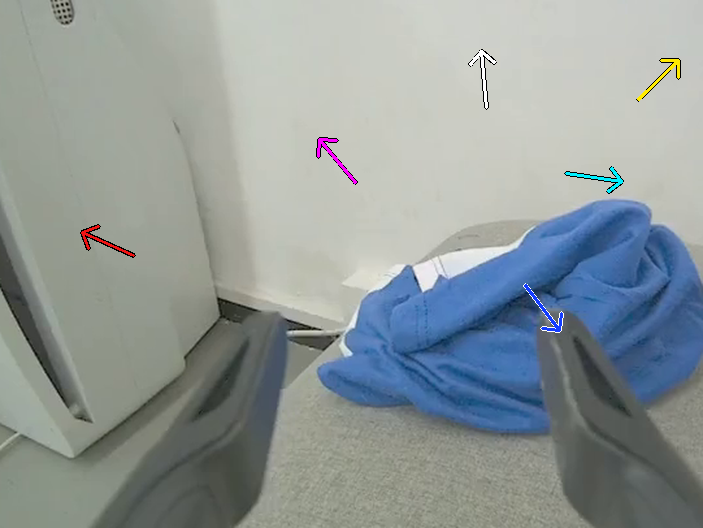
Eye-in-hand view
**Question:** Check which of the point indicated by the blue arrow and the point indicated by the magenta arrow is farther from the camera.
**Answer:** The point indicated by the magenta arrow sits farther back.

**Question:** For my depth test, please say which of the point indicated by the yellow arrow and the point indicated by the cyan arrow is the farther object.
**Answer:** The point indicated by the cyan arrow is the farther one.

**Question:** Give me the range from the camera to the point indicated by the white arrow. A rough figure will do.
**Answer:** I'd estimate 667 millimetres.

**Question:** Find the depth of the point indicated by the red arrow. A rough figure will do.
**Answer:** Maybe 767 millimetres.

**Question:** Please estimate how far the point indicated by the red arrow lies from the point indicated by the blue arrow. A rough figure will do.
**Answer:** Straight line: 754 millimetres.

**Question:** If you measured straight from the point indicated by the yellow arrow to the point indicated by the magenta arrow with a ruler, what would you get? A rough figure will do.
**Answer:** About 450 millimetres.

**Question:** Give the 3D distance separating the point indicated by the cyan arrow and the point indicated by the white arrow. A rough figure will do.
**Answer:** approx 203 millimetres

